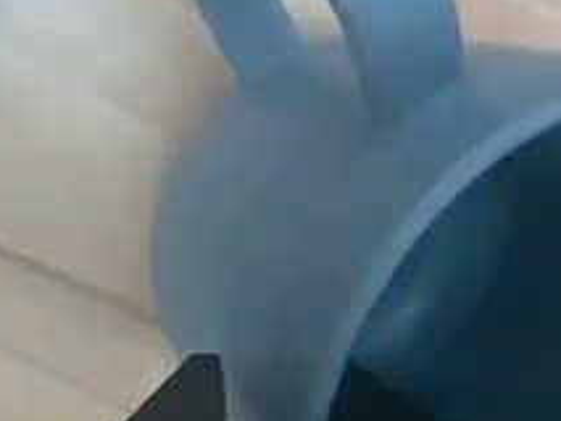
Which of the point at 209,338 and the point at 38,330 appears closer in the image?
the point at 209,338

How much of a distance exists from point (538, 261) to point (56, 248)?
0.09 m

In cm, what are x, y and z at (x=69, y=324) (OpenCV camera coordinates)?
(-4.3, 2.3, 16.9)

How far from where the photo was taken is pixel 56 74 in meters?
0.16

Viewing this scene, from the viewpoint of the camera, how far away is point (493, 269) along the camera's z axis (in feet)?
0.59

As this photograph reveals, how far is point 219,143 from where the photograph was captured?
0.15 m

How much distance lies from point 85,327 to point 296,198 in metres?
0.07

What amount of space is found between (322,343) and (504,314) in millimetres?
95

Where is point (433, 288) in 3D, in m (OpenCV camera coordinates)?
(0.031, 0.016, 0.183)

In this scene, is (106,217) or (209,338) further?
(106,217)

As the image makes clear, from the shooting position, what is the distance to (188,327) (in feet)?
0.47

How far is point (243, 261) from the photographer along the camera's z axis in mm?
120

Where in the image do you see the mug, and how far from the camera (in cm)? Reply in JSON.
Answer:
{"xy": [538, 288], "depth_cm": 17.2}

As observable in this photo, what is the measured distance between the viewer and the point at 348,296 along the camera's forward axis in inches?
3.55

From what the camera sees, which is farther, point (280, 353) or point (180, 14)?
point (180, 14)

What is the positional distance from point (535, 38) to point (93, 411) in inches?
4.92

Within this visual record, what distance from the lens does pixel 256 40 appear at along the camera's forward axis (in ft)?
0.50

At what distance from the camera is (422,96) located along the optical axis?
10.7 cm
